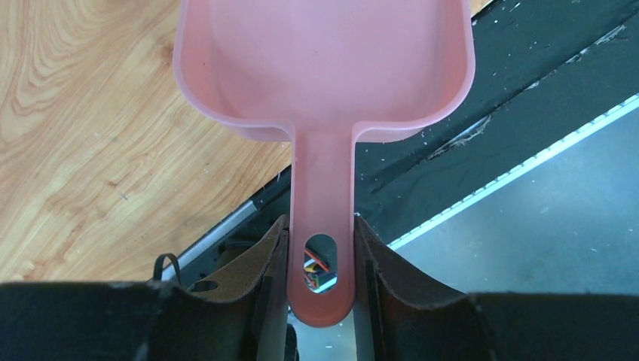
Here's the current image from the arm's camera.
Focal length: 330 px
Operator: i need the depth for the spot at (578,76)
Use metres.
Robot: 0.221 m
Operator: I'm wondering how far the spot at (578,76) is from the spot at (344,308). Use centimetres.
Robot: 22.8 cm
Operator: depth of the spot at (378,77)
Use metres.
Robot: 0.147 m
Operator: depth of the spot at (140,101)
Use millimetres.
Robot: 237 mm
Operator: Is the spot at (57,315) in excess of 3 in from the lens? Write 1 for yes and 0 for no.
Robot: 0
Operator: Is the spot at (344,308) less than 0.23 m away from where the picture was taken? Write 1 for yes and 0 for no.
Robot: 1
